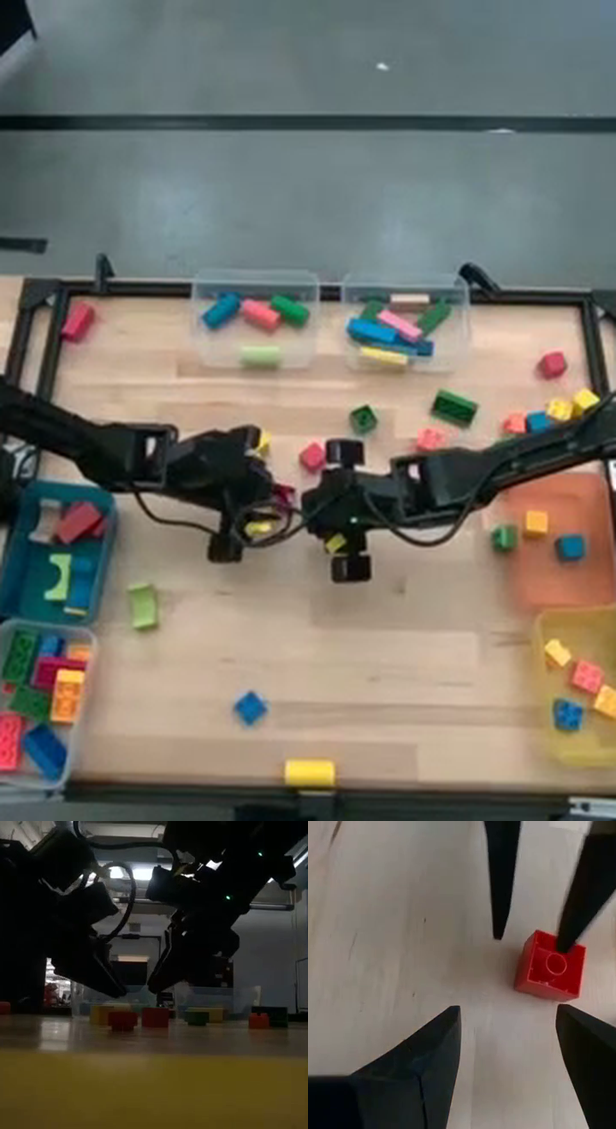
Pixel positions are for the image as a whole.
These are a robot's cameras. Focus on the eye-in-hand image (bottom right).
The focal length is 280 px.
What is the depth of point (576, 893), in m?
0.12
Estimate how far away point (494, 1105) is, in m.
0.15
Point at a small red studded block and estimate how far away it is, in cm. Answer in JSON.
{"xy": [551, 965], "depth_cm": 15.8}
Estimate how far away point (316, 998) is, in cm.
14.5
